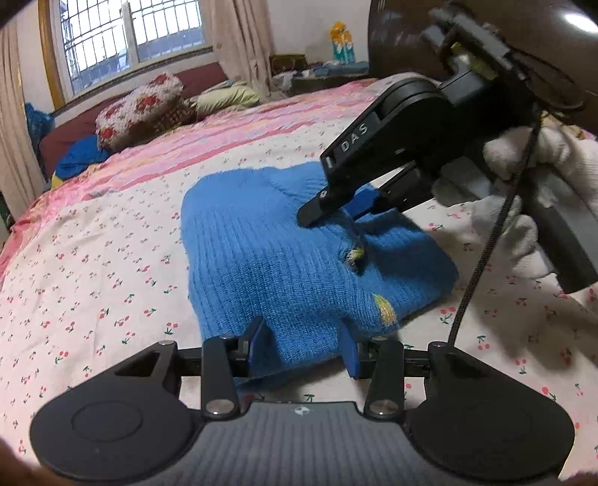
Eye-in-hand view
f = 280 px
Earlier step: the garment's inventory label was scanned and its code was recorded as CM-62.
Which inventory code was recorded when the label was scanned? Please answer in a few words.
The code was CM-62.
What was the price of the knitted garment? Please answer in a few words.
The photo cannot show that.
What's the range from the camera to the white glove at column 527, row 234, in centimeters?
10.7
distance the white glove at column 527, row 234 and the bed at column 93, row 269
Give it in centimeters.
43.3
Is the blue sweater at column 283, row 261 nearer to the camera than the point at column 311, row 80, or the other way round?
blue sweater at column 283, row 261
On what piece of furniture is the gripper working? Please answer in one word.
Bed
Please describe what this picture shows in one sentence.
A black gripper at the bottom edge and another black gripper held by a gloved hand are handling a blue knitted garment on a patterned bedsheet, with pillows and a window in the background.
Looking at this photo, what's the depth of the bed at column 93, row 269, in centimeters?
29.4
